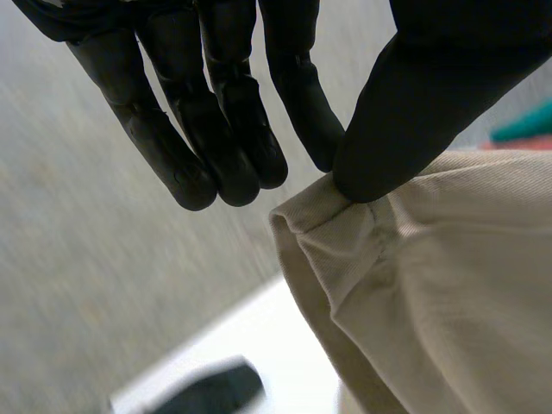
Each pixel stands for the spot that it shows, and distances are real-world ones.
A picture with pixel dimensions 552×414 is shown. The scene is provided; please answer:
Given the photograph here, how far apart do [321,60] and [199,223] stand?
1.545 ft

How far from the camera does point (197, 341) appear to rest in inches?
25.07

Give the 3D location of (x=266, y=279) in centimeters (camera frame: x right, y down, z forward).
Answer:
(-2.2, 15.3, 74.2)

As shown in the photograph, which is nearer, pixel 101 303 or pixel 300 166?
pixel 101 303

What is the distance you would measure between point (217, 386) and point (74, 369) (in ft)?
1.13

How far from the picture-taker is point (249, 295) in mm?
717

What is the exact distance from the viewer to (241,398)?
406mm

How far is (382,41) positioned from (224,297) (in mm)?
749

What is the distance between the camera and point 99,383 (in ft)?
2.00

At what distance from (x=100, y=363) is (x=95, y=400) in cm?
6.7

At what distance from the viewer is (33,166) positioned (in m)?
0.56

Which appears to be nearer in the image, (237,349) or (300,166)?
(237,349)

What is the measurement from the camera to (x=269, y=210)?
2.443 ft

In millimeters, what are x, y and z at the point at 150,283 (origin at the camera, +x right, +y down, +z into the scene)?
(-240, 140, 641)

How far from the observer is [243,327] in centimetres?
59.9

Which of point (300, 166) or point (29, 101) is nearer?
point (29, 101)

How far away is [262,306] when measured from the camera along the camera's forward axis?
63.5 cm

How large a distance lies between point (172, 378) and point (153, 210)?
296 millimetres

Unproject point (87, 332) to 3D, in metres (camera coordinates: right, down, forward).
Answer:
(-0.337, 0.219, 0.598)

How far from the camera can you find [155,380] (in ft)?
1.91

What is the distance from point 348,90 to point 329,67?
0.07m
